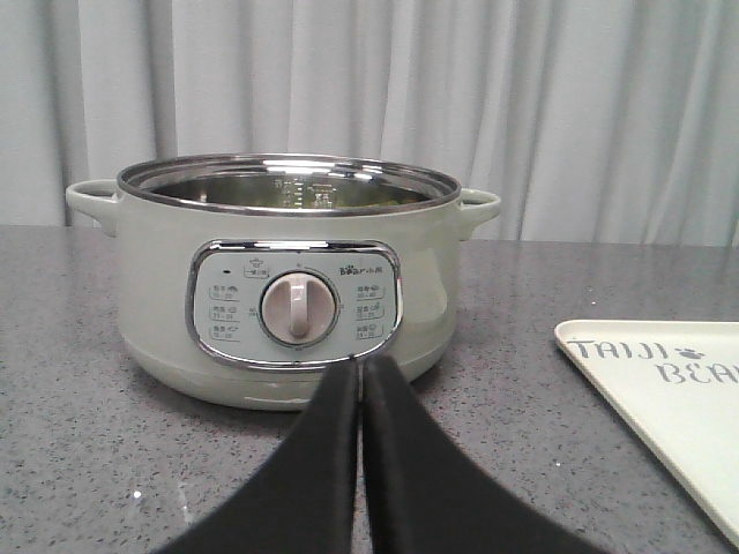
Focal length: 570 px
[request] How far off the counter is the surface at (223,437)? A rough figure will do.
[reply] 0.00 m
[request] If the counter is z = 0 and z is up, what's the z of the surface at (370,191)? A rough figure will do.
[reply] 0.11 m
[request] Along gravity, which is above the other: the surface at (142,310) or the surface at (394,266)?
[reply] the surface at (394,266)
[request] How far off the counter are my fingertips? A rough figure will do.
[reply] 0.14 m
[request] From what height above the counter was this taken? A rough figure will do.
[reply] 0.20 m
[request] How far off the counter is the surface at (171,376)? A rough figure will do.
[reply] 0.03 m
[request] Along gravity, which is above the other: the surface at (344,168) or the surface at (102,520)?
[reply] the surface at (344,168)
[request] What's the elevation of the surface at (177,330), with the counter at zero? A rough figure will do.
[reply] 0.06 m
